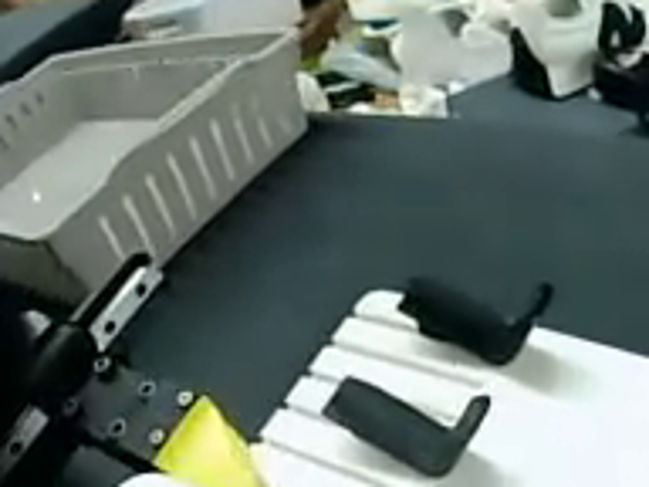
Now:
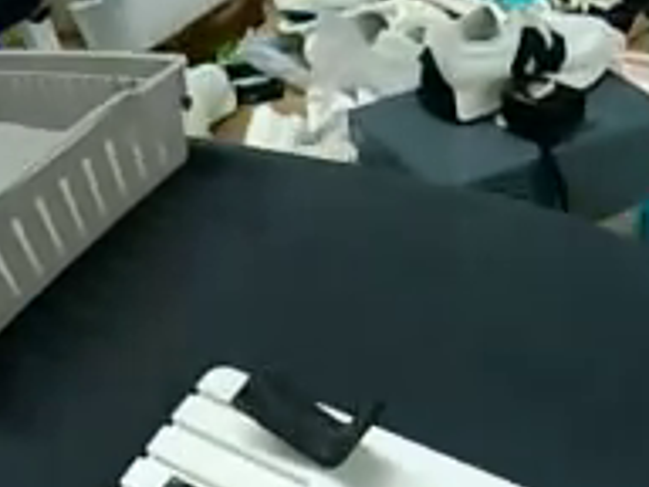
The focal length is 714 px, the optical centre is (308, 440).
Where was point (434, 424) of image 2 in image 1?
[593, 321]
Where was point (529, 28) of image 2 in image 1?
[608, 4]
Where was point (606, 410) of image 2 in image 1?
out of view
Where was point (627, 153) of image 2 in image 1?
out of view
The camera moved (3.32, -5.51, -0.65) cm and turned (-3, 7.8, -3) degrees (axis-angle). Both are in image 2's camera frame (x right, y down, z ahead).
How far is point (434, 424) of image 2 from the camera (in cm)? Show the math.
Match in image 1: (593, 321)
Lens distortion: too large to triangulate
Depth ≈ 32.1 cm
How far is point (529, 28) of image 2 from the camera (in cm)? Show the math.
Match in image 1: (608, 4)
Lens distortion: too large to triangulate
Depth ≈ 63.9 cm
